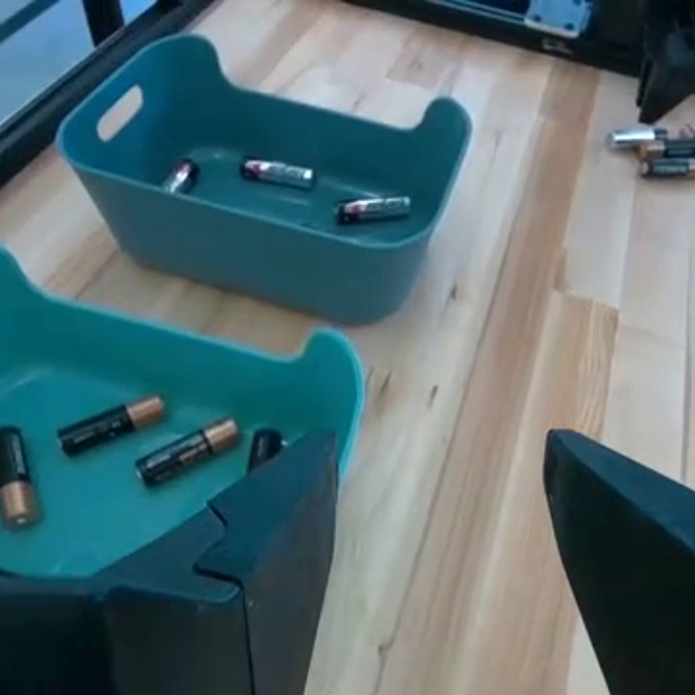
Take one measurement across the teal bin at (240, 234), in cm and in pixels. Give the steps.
True size ≈ 22.0 cm
Edges: (70, 116), (435, 222)
Apparent size = √((435 - 70)² + (222 - 116)²) = 380 px
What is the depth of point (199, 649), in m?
0.05
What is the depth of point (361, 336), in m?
0.36
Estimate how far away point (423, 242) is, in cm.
31.2
